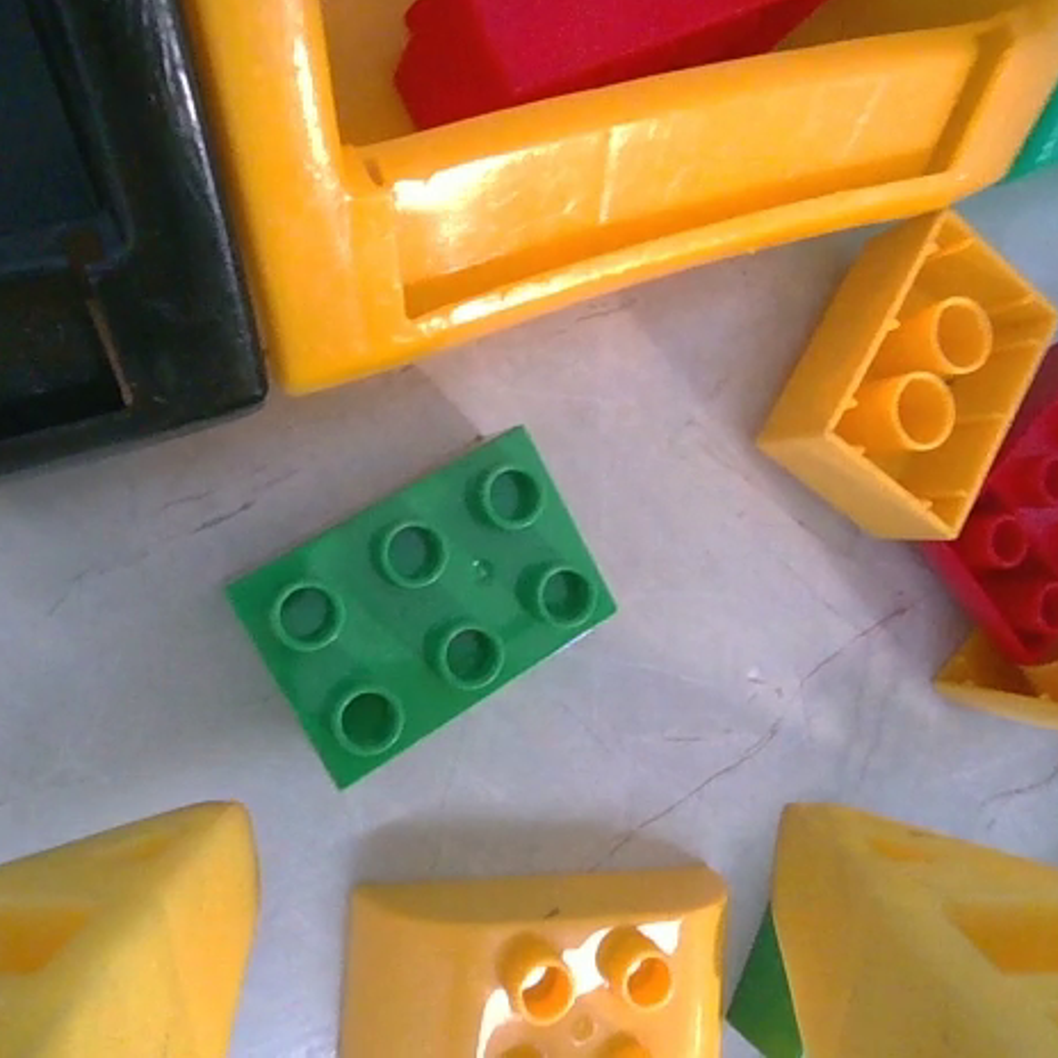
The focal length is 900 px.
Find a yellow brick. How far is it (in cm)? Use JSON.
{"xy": [534, 951], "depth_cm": 12.5}
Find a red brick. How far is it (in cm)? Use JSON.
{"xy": [591, 19], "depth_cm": 11.6}
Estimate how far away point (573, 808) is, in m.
0.151
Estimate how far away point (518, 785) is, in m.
0.148
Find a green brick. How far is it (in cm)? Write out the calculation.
Position in the image: (420, 605)
Endpoints: (282, 689), (573, 523)
Apparent size = √((573 − 282)² + (689 − 523)²) = 335 px
True size ≈ 4.7 cm
Distance = focal length × true size ÷ apparent size = 900 × 4.7 ÷ 335 = 12.6 cm
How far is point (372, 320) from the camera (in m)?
0.102
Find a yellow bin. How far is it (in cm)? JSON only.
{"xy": [660, 169], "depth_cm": 11.3}
